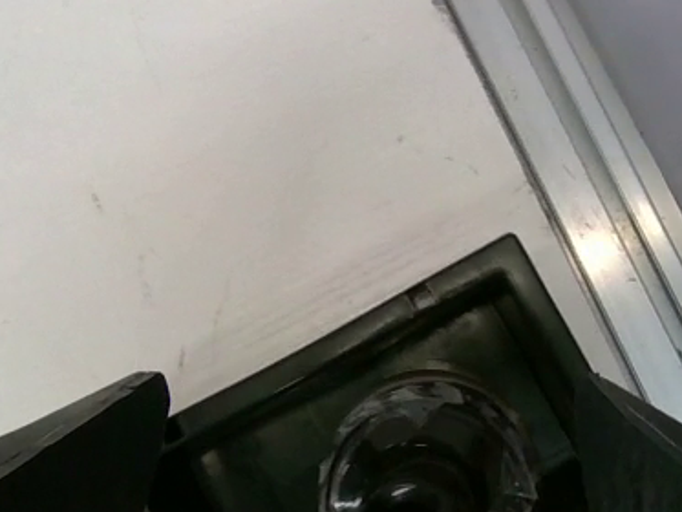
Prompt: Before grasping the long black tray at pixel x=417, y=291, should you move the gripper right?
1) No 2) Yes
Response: 2

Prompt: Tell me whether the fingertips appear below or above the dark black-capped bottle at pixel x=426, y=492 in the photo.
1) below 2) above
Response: 2

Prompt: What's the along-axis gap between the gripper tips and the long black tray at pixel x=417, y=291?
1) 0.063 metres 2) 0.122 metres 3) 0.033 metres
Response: 1

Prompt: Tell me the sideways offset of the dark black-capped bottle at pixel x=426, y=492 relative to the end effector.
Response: right by 0.013 metres

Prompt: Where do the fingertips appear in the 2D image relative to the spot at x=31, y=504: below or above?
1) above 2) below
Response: 1

